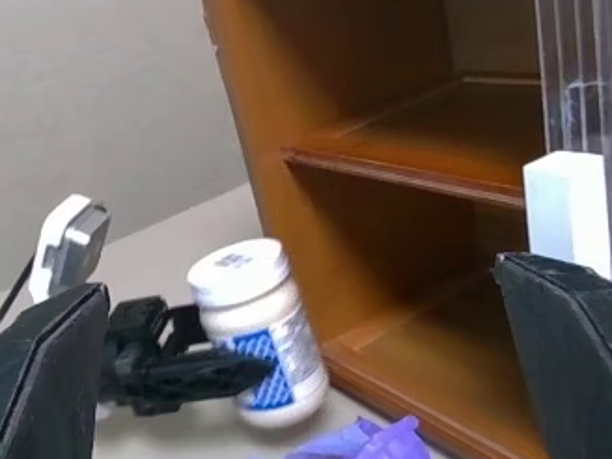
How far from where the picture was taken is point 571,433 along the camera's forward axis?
0.087m

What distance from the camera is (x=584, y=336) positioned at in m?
0.083

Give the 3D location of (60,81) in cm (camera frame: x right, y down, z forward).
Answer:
(-24.7, -15.1, 72.1)

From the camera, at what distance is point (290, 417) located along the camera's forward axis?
1.146ft

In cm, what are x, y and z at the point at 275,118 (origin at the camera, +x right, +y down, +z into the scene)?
(-1.5, -5.3, 35.5)

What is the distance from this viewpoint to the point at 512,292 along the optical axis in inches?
4.13

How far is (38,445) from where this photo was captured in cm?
7.3

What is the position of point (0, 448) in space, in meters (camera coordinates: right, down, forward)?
(-0.029, 0.021, 0.066)

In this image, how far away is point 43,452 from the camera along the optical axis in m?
0.074

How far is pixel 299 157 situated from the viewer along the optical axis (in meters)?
0.348

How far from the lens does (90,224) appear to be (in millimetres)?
345

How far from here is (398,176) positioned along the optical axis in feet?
0.969
